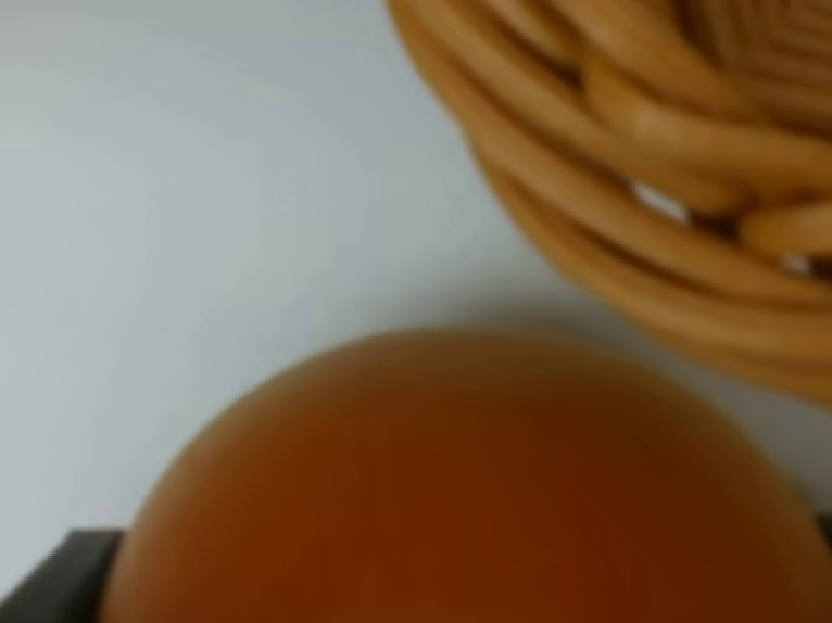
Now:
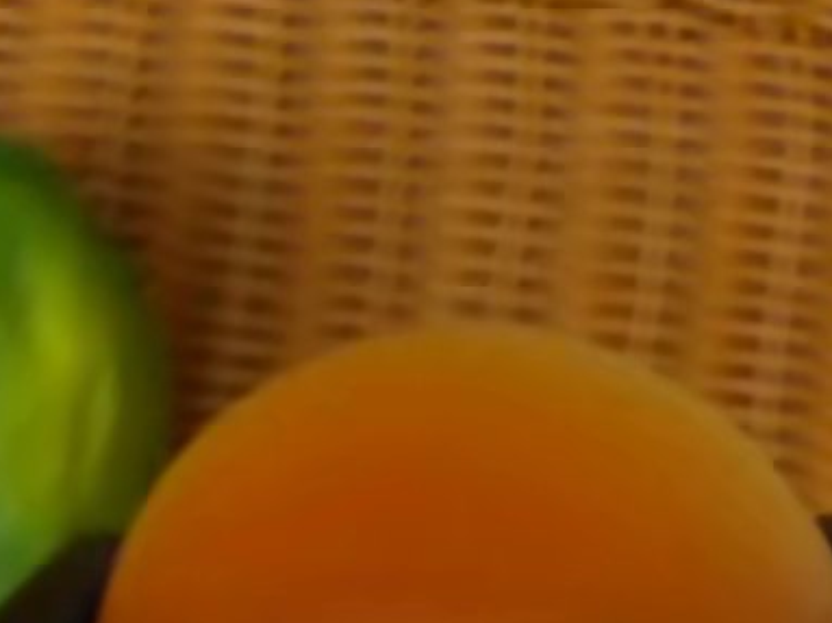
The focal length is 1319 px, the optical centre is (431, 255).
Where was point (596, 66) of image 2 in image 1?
out of view
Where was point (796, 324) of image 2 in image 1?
out of view
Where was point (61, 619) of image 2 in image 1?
on the gripper
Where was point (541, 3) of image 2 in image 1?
out of view
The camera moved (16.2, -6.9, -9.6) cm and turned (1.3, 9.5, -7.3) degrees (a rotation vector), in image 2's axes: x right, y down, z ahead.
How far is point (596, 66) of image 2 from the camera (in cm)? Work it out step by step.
Same point in image 1: out of view, so can't triangulate
Depth ≈ 26.6 cm
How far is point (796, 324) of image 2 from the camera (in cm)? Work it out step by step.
Same point in image 1: out of view, so can't triangulate
Depth ≈ 26.2 cm
